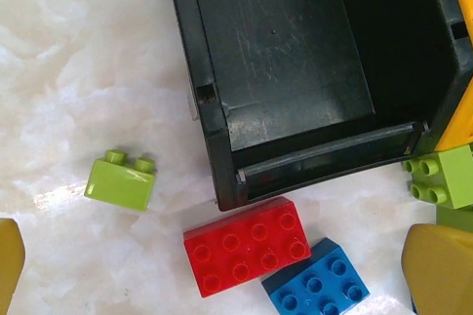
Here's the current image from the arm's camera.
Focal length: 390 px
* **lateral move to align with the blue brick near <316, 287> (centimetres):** right 5.6
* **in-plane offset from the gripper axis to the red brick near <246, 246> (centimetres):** right 1.8, then down 8.7
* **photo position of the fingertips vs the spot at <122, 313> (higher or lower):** higher
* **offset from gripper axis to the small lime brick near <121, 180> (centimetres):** left 4.6, then down 4.8
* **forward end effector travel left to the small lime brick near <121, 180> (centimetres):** 8.5
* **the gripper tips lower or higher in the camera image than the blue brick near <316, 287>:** higher
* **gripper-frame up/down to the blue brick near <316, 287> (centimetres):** down 10.8
